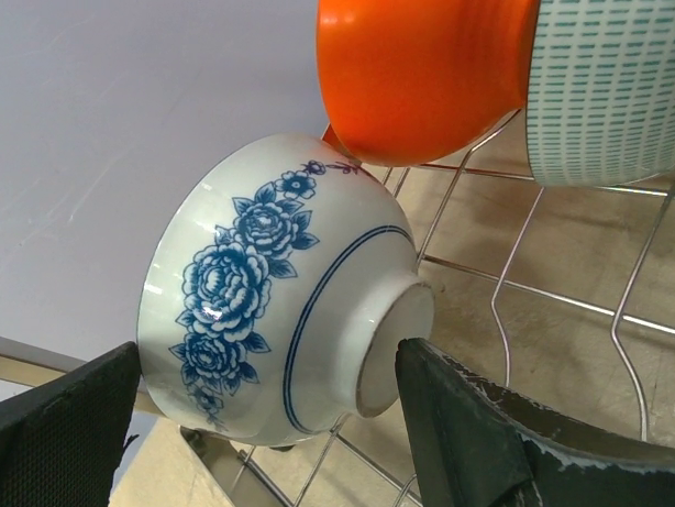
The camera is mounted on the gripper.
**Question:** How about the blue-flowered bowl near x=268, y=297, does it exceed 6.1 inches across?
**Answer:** No.

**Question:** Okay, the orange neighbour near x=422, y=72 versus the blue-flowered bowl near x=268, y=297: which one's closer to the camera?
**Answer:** The blue-flowered bowl.

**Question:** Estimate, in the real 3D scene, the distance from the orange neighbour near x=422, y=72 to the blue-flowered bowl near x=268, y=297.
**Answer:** 0.091 metres.

